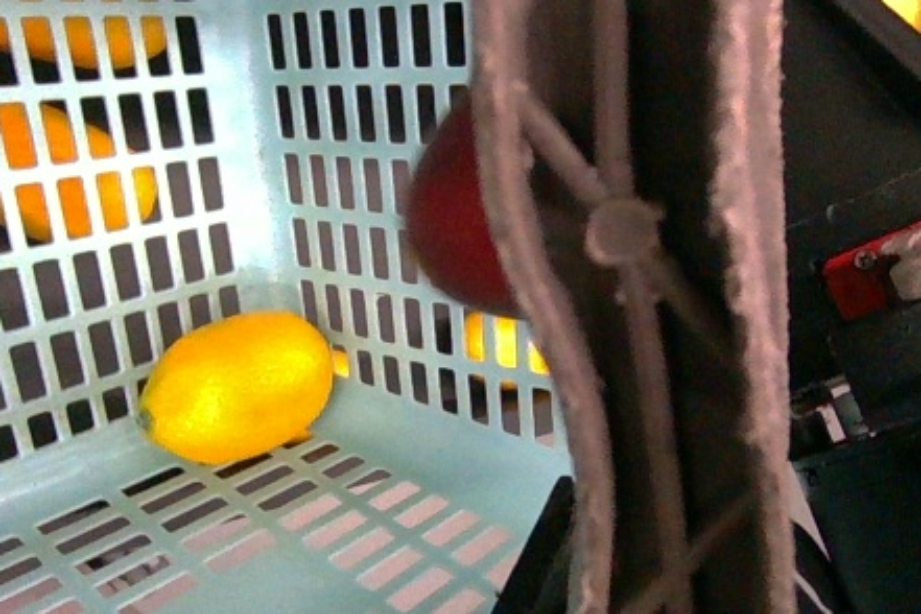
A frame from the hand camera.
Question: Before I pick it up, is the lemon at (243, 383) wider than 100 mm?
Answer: no

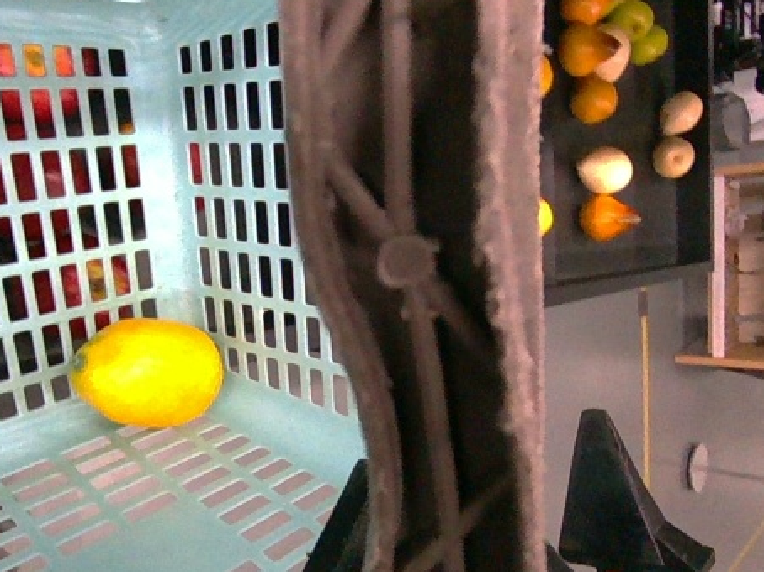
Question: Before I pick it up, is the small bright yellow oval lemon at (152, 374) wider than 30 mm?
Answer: yes

